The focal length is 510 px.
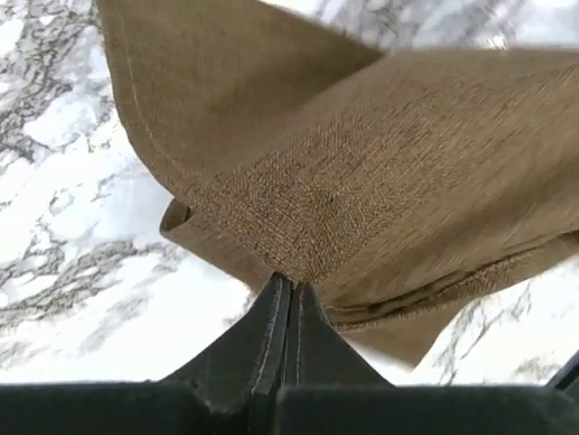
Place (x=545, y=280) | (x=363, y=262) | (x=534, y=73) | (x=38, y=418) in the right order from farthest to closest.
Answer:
(x=545, y=280) > (x=534, y=73) > (x=363, y=262) > (x=38, y=418)

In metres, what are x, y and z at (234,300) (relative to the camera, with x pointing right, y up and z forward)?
(-0.033, -0.050, 0.312)

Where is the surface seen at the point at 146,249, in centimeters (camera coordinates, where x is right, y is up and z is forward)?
(-8.1, -1.8, 29.5)

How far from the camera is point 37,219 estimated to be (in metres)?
0.279

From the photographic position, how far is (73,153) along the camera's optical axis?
277 mm

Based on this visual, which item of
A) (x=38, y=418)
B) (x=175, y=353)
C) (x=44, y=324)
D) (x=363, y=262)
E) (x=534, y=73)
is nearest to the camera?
(x=38, y=418)

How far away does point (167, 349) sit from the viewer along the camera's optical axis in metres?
0.308

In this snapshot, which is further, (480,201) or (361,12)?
(361,12)

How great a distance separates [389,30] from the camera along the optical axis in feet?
1.004

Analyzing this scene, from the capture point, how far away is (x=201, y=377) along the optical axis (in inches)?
3.16

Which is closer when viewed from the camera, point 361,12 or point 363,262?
point 363,262

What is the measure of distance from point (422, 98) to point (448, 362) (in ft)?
0.812

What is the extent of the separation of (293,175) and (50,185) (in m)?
0.177

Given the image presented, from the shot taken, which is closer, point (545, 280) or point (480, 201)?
point (480, 201)

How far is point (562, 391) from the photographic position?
15.40 inches

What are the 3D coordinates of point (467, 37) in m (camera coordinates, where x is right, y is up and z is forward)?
(0.113, 0.114, 0.318)

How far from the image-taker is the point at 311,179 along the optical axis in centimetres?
15.5

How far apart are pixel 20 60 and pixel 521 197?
0.805ft

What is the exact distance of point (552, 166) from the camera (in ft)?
0.569

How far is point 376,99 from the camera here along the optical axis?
170 millimetres

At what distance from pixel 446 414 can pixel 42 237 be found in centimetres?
28.8

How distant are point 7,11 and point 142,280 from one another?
0.503 ft

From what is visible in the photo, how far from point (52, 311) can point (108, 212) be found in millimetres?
64
